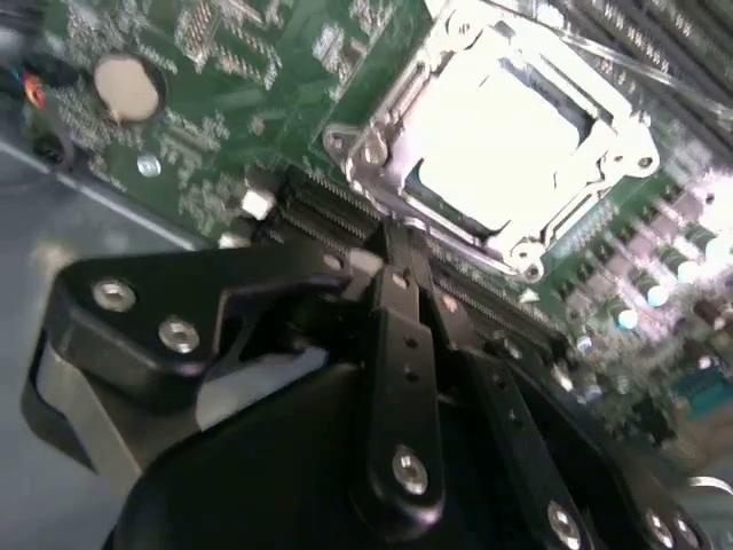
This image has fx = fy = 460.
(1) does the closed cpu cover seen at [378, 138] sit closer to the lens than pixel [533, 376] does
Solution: No
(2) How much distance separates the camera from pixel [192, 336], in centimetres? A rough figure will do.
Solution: Looks like 7 centimetres.
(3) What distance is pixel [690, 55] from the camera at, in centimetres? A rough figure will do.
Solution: Estimated at 14 centimetres.
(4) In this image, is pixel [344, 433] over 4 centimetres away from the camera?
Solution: Yes
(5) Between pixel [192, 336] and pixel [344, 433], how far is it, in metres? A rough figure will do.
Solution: 0.03 metres
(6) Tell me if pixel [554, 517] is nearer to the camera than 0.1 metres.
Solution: Yes
